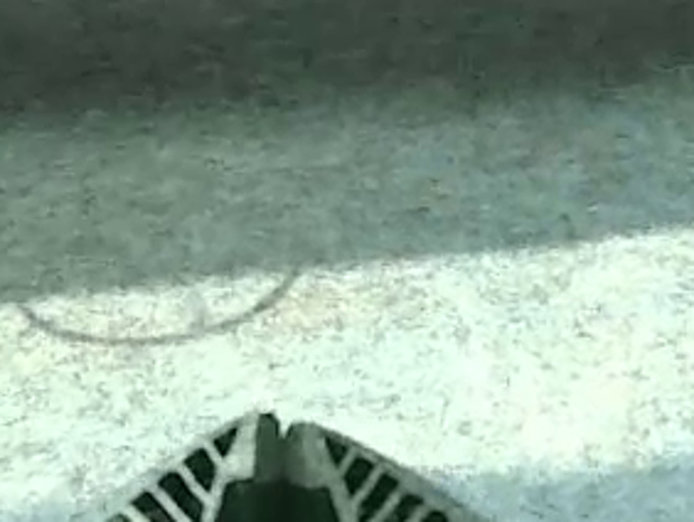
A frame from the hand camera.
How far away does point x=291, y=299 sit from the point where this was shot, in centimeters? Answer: 31.3 cm
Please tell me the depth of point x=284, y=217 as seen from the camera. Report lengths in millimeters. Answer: 342 mm
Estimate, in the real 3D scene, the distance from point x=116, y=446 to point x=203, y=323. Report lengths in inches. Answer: 1.8 in
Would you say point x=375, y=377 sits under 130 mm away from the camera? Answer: no
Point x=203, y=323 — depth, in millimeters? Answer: 307 mm
